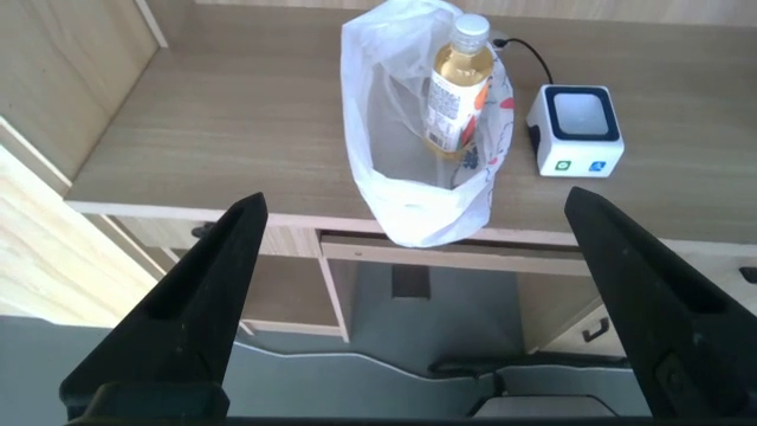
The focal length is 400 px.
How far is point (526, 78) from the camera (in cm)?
64.0
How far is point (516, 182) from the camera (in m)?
0.524
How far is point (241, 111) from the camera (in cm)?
59.4
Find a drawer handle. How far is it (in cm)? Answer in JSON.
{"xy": [589, 336], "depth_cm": 82.5}
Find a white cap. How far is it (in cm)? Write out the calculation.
Pixel: (471, 24)
Opposite edges: (452, 33), (487, 33)
Size in pixels = 487 - 452 = 35 px
Actual size ~ 3.7 cm
Distance = focal length * actual size / size in pixels = 400 * 3.7 / 35 = 42.3 cm
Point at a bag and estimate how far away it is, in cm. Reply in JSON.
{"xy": [429, 214], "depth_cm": 41.8}
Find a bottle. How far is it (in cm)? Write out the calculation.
Pixel: (464, 63)
Opposite edges: (430, 80), (486, 91)
Size in pixels = sqrt((486 - 430)**2 + (91 - 80)**2) = 57 px
Actual size ~ 6.6 cm
Distance = focal length * actual size / size in pixels = 400 * 6.6 / 57 = 46.3 cm
